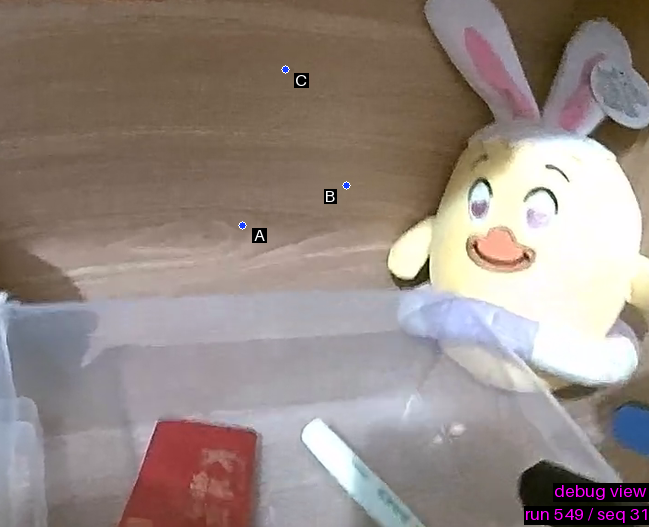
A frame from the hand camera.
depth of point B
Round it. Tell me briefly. The camera sees point B at a depth of 16 in.
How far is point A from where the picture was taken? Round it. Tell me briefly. Point A has a depth from the camera of 15 in.
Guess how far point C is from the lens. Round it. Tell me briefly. The z-distance from the camera to point C is 13 in.
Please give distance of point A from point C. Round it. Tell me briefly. Point A and point C sit about 4 in from each other.
